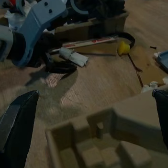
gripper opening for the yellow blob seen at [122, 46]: 27 millimetres
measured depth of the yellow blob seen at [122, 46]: 421 millimetres
